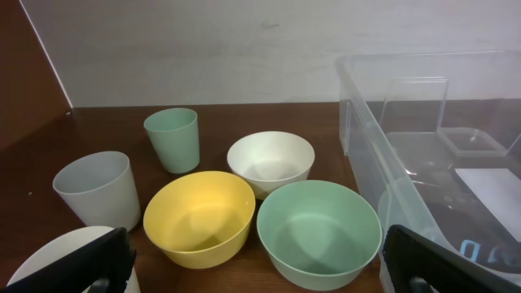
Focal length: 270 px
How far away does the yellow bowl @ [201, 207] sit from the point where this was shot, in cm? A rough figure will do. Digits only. 31
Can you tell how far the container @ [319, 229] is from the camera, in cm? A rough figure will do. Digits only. 31
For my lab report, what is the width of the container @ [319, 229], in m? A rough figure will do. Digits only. 0.12
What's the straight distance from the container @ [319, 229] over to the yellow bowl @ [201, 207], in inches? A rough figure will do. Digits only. 6
